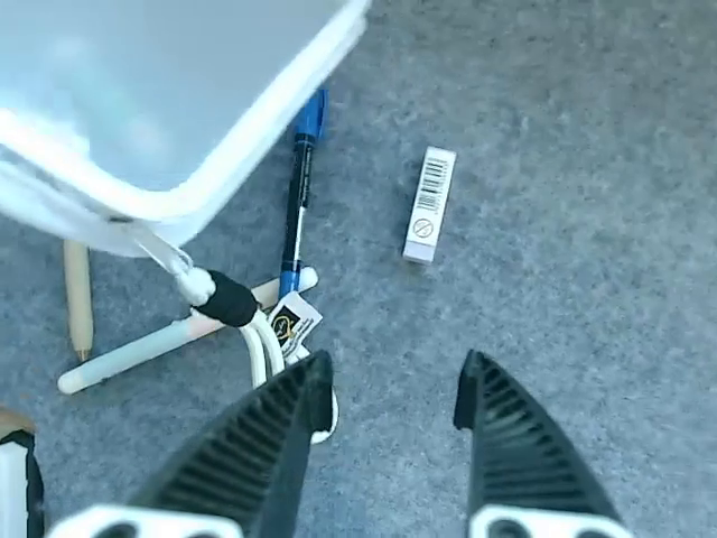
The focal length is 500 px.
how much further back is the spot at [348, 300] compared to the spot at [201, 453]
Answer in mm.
~185 mm

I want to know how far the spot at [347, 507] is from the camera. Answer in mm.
~262 mm

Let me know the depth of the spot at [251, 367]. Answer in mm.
~266 mm

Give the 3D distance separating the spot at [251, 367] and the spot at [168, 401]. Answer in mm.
~47 mm

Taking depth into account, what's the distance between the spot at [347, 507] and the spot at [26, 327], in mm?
~196 mm

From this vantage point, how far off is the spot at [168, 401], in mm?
~267 mm

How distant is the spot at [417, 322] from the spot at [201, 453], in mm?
~192 mm

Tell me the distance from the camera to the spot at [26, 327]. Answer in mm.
~272 mm

